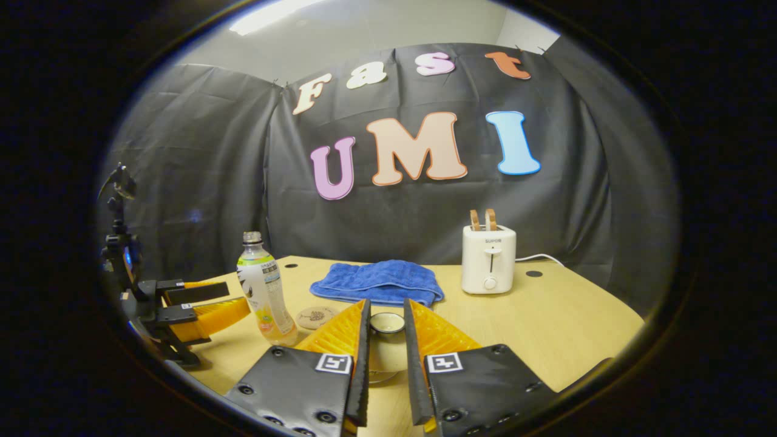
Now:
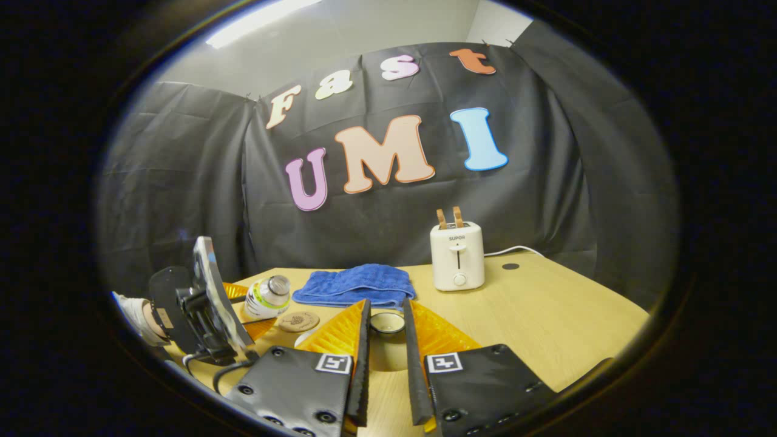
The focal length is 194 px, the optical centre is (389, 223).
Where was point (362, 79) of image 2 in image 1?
[396, 72]
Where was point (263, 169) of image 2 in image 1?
[287, 154]
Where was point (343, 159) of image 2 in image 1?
[373, 150]
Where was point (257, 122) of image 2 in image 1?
[283, 108]
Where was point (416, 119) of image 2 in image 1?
[452, 116]
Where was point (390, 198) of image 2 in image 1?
[419, 193]
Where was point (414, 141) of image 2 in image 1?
[448, 138]
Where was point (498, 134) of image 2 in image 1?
[532, 140]
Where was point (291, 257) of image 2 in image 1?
[309, 246]
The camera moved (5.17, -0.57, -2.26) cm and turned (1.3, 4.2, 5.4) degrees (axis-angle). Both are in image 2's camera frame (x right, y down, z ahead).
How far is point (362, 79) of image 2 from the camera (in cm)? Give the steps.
In image 1: (396, 72)
Lens distortion: too large to triangulate
Estimated depth ≈ 80.8 cm
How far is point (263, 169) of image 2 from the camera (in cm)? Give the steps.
In image 1: (287, 154)
Lens distortion: too large to triangulate
Estimated depth ≈ 104.9 cm
